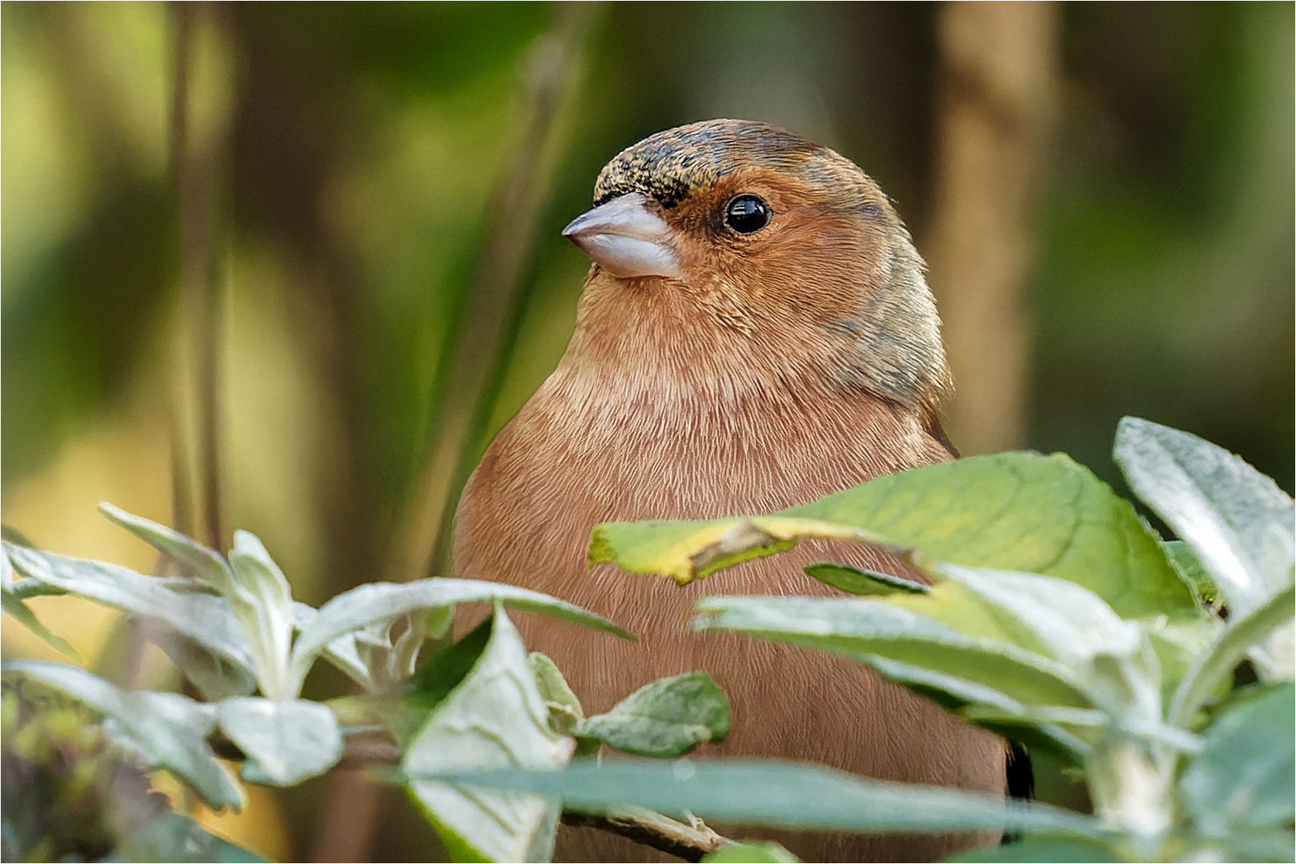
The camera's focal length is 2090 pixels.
How long is it, the green leaf at (782, 795)? A rough figure will do.

5 centimetres.

What depth does the camera see the green leaf at (782, 795) at? A rough figure will do.

18 centimetres.

